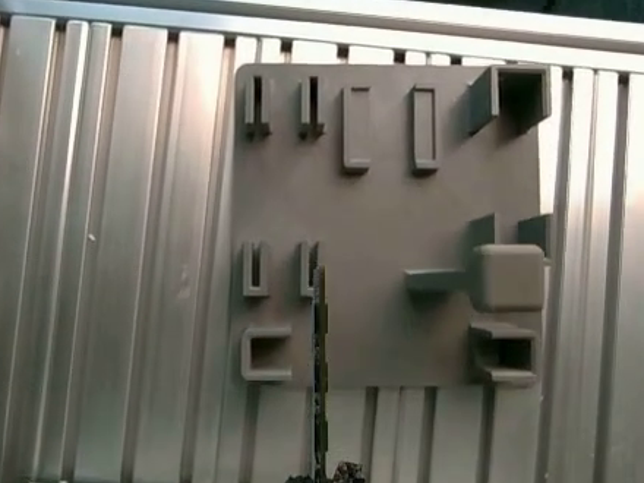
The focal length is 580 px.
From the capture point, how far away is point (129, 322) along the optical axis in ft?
1.25

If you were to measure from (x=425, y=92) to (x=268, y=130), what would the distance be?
10.7 cm

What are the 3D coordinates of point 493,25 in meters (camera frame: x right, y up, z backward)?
(0.119, 0.150, -0.416)

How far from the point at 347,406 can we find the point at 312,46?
247 millimetres

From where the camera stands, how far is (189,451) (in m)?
0.38

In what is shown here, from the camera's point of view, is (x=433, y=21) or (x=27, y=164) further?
(x=433, y=21)

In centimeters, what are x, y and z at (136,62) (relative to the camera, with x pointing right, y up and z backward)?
(-12.8, 12.4, -39.6)

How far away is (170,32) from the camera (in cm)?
40.3

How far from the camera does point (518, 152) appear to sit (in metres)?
0.40

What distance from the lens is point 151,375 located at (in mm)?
378

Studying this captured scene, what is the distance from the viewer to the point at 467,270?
0.879 ft

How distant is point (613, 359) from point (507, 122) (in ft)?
0.58

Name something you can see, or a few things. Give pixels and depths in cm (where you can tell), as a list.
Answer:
- tray (401, 236): 39.1 cm
- table (110, 265): 38.2 cm
- ram (321, 371)

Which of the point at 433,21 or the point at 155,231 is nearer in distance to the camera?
the point at 155,231

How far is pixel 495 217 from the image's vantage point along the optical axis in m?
0.36

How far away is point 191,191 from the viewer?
389 millimetres

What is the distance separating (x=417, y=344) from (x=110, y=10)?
1.021 feet
